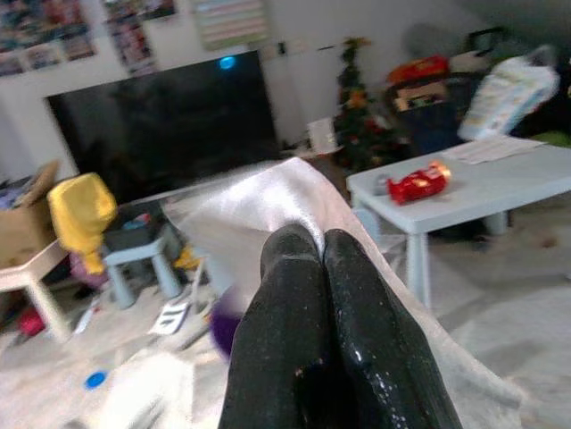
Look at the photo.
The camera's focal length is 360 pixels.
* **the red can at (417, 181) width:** 3 inches
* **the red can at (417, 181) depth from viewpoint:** 41 inches
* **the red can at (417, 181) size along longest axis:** 7 inches
